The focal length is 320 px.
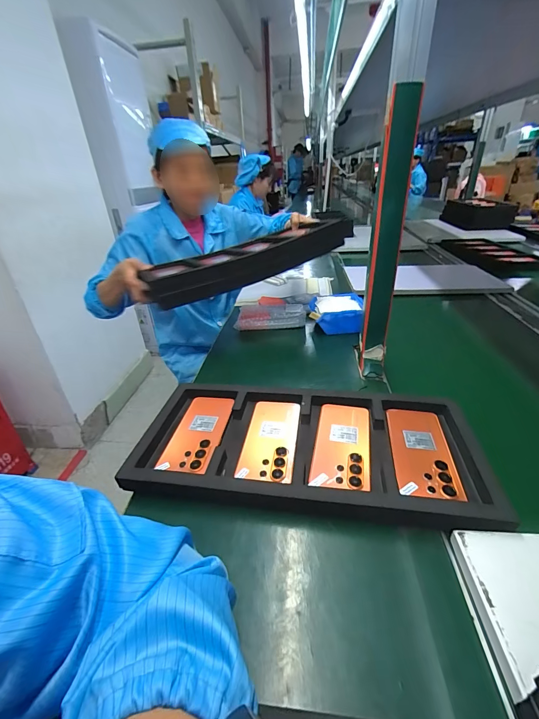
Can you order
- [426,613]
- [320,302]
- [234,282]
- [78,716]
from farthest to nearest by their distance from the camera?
[320,302]
[234,282]
[426,613]
[78,716]

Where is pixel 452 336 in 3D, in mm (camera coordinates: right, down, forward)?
(758, -96, 1328)

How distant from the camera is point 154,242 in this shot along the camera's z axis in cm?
95.8

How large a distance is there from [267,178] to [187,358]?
4.546ft

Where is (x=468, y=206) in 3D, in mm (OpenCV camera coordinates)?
(1193, -914, 1914)

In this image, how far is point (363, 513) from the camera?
0.373 metres

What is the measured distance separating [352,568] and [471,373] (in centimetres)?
119.2

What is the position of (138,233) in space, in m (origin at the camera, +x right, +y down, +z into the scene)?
(-0.376, -0.361, 0.918)

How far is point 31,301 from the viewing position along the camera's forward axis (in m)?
1.376

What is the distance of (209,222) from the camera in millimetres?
1036

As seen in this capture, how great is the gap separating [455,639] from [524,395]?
45.35 inches

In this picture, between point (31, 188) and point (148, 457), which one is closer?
point (148, 457)

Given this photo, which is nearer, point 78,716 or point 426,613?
point 78,716

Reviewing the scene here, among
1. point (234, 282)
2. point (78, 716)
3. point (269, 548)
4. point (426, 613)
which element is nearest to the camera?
point (78, 716)

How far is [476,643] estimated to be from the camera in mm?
285

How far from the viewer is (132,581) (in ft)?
0.733

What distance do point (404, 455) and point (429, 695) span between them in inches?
9.40

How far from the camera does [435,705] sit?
0.256 metres

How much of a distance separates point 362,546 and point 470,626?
110 millimetres

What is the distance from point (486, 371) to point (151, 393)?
1.728 metres

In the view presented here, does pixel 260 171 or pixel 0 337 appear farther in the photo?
pixel 260 171

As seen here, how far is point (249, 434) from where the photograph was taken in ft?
1.637

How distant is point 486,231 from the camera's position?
1774 millimetres
